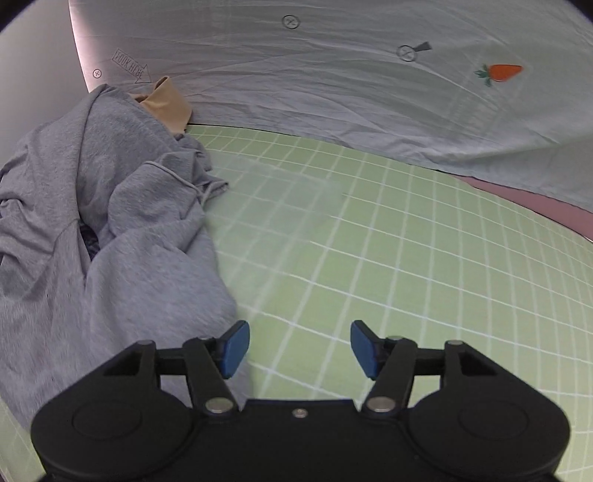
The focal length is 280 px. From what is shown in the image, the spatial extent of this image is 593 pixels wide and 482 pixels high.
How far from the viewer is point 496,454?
33mm

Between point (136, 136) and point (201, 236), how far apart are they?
0.196m

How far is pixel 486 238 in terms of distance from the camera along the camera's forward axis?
22.9cm

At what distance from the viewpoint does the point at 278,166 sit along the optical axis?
291 mm

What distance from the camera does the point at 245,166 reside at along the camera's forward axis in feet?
0.956

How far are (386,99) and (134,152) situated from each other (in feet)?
1.211

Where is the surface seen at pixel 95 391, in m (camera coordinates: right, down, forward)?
(-0.052, 0.034, 0.049)

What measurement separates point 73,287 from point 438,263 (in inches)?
12.72

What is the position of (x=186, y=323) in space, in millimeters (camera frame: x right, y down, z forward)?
(-81, 45, 176)

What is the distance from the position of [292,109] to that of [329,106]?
5.9 centimetres

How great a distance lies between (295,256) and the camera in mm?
213

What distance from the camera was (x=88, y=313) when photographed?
171mm

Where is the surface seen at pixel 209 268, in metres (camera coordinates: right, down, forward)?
(-0.072, 0.008, 0.206)

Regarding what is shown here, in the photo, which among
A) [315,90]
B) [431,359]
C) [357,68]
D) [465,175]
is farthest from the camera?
[315,90]

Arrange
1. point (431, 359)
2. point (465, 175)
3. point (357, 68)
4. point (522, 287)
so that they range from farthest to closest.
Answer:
point (357, 68), point (465, 175), point (522, 287), point (431, 359)

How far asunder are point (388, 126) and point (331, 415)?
41.0cm

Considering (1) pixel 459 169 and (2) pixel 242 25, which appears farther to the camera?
(2) pixel 242 25

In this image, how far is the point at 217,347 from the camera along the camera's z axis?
3.51 inches

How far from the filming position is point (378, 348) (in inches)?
3.53

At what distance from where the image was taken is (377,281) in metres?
0.198

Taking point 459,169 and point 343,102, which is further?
point 343,102

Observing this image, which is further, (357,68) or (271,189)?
(357,68)

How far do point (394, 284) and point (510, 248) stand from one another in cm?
14.7
